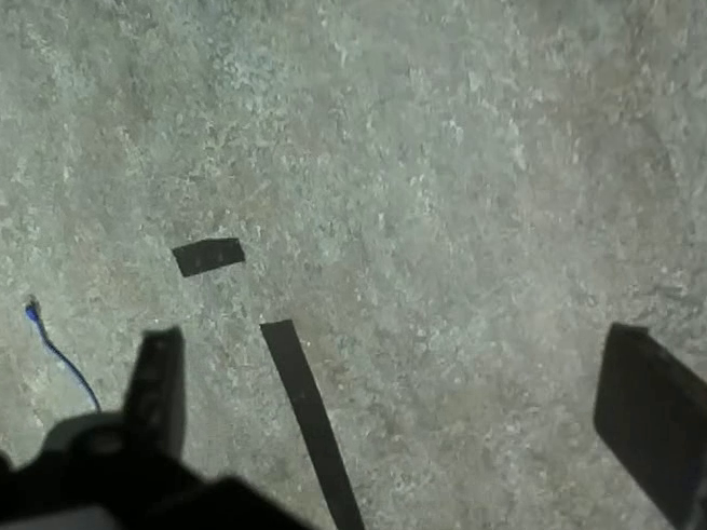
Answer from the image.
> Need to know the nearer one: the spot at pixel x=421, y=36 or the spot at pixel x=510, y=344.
The spot at pixel x=421, y=36.
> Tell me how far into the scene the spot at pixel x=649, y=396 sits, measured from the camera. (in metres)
0.151 m.
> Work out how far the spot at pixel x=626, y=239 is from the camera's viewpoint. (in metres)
1.134 m.
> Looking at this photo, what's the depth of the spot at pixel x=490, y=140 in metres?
1.071 m.
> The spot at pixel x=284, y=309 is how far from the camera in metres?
1.189 m.
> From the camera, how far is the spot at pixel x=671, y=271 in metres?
1.155 m.
